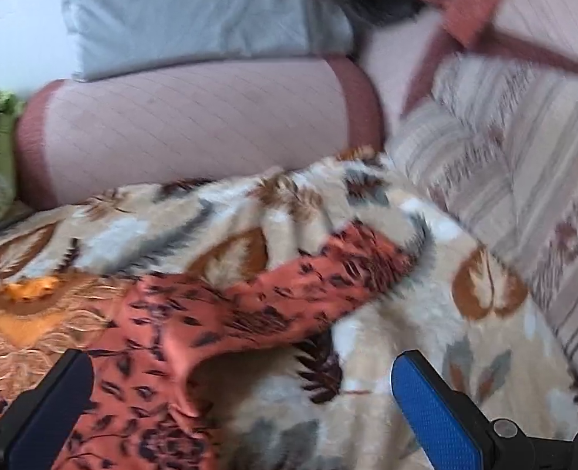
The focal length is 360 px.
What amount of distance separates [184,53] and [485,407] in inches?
31.38

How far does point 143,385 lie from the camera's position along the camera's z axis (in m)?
0.32

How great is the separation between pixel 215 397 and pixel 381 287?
0.23 m

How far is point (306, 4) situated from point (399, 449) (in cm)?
83.7

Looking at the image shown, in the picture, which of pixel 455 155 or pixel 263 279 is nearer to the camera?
pixel 263 279

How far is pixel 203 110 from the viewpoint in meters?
0.66

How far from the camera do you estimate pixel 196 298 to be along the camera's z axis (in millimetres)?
360

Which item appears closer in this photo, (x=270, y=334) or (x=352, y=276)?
(x=270, y=334)

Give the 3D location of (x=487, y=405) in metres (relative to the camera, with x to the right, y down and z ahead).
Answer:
(0.210, 0.169, 0.300)

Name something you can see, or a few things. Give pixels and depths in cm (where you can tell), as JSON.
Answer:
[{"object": "striped cushion", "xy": [555, 194]}, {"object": "leaf-print plush blanket", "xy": [438, 360]}, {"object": "pink quilted bolster", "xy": [198, 125], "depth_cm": 66.0}]

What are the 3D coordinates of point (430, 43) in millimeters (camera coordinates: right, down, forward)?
(329, -423, 684)

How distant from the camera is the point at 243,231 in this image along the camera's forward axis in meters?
0.53

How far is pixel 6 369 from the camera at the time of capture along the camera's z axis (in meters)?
0.30

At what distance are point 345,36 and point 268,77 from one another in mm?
268

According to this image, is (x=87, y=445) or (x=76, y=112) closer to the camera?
(x=87, y=445)

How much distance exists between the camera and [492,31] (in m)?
0.56

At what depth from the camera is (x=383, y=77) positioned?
79.1 cm

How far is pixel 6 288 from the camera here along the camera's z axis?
0.39m
